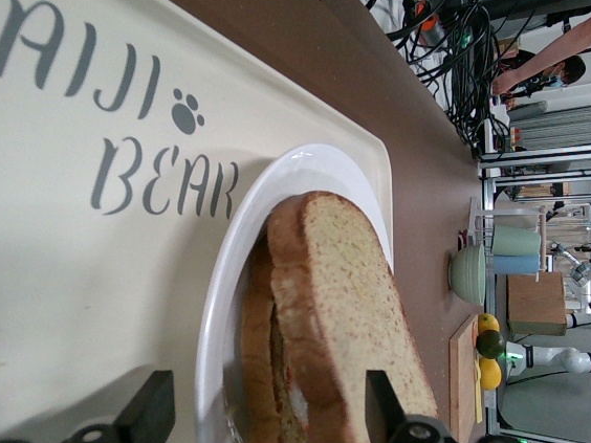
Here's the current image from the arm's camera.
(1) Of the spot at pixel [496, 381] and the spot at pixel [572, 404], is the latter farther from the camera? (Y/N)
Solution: Y.
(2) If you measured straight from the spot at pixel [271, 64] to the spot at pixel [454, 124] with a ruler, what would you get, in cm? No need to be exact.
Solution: 75cm.
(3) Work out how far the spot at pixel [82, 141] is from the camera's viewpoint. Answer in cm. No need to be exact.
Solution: 14cm.
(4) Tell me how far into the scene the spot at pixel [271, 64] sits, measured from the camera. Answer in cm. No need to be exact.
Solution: 25cm.
